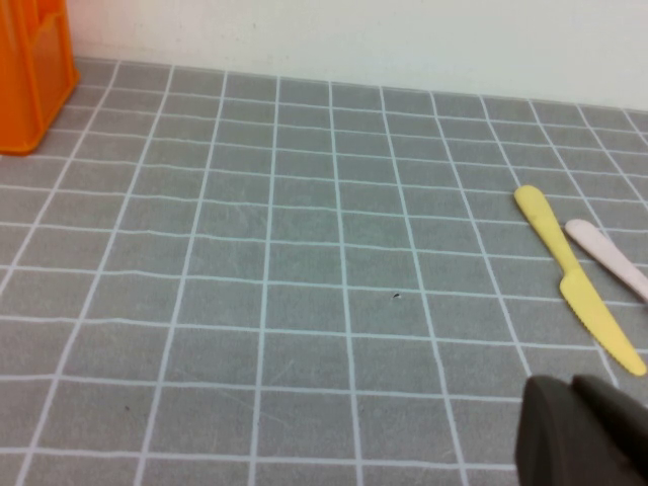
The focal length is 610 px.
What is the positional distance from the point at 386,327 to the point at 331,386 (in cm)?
5.5

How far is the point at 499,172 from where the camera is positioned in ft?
1.619

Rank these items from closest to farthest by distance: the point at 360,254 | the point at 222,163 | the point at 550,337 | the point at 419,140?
the point at 550,337 → the point at 360,254 → the point at 222,163 → the point at 419,140

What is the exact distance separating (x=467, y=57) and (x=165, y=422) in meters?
0.425

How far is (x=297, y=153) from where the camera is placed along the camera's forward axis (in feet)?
1.590

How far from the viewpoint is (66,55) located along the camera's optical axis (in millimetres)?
478

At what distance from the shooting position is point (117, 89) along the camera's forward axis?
1.692ft

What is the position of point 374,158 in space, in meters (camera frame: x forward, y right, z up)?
(0.492, 0.042, 0.079)

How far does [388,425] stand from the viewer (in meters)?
0.313

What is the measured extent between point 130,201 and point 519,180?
0.295 m

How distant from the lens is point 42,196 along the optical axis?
40.8 centimetres

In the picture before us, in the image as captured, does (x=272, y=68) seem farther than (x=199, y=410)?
Yes

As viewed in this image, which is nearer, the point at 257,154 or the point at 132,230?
the point at 132,230

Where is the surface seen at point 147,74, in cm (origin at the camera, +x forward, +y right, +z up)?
(54.1, -15.3, 15.9)

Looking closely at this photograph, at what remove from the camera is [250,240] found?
0.403 meters

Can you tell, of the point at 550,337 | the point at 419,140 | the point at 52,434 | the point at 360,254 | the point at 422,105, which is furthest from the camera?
the point at 422,105

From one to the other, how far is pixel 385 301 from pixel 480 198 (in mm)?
140

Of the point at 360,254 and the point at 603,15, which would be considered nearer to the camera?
the point at 360,254

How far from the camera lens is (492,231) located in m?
0.440

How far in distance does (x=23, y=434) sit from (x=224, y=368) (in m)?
0.097

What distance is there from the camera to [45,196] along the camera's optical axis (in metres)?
0.408

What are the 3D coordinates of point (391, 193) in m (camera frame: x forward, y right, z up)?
(0.460, 0.052, 0.047)

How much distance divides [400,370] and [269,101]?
293 mm
